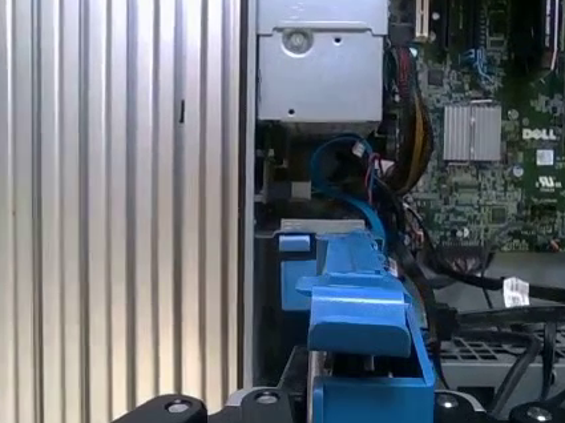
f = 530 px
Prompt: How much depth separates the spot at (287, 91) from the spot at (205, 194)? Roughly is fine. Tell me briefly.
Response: Roughly 178 mm.

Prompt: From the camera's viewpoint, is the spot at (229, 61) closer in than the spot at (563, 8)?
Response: nope

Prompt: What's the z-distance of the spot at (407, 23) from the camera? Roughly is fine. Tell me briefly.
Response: The depth is 395 mm.

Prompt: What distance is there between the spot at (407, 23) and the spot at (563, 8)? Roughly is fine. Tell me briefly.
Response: roughly 111 mm

